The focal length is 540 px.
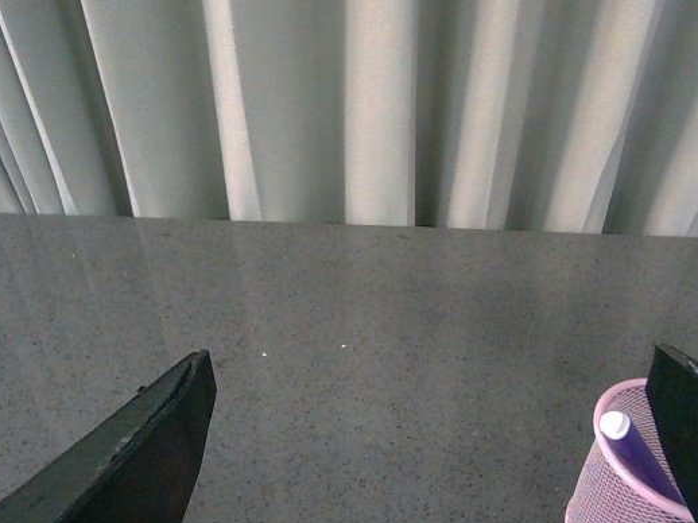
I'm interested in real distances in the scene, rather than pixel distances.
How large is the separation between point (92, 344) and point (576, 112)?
0.556 metres

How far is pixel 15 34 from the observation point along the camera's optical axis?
1.829 feet

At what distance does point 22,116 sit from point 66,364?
0.318 metres

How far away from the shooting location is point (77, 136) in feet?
2.133

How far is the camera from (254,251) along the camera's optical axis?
63.1cm

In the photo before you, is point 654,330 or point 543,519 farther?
point 654,330

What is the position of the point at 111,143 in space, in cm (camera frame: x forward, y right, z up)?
(67.8, -29.5, 14.7)

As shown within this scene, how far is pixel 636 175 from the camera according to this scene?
2.136 ft

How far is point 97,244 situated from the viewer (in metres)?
0.644

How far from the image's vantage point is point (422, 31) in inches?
22.22

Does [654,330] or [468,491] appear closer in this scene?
[468,491]

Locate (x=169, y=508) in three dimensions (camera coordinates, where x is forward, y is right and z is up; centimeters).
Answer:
(8.4, -2.8, -3.8)

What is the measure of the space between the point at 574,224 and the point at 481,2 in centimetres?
29.4

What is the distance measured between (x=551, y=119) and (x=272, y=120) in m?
0.327

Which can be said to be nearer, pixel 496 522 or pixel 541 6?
pixel 496 522

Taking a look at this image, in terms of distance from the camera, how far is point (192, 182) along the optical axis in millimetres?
696

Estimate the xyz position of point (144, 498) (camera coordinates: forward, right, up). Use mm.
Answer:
(77, -29, -33)

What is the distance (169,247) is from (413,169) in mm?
300

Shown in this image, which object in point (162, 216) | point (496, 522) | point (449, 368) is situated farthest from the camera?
point (162, 216)

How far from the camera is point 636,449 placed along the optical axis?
0.264m

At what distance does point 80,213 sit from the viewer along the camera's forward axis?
0.692m

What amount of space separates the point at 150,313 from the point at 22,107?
29.3 cm

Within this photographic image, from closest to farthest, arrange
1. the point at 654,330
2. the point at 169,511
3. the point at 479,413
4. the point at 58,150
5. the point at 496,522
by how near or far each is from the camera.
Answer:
the point at 169,511 → the point at 496,522 → the point at 479,413 → the point at 654,330 → the point at 58,150
